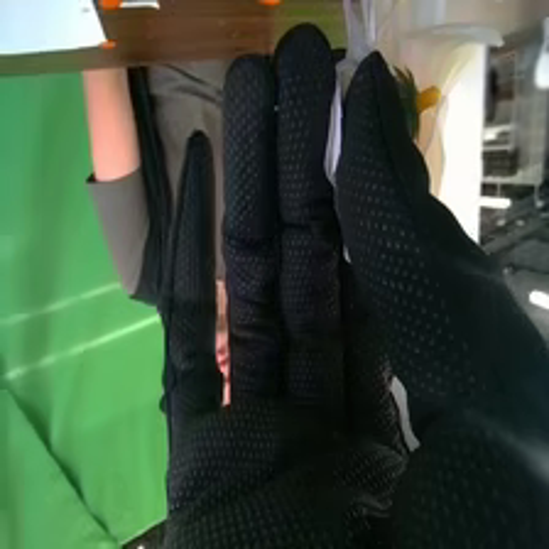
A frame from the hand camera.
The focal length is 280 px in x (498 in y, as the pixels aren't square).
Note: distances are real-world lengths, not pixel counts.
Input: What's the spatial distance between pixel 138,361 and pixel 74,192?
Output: 0.475 meters.
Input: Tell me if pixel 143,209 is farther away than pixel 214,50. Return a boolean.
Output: True
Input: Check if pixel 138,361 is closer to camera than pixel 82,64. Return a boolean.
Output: False
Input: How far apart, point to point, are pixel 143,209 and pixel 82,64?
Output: 0.414 meters.
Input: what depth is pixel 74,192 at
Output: 1.080 meters.
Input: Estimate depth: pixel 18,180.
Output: 0.998 meters.
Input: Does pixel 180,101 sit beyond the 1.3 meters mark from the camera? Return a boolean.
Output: False
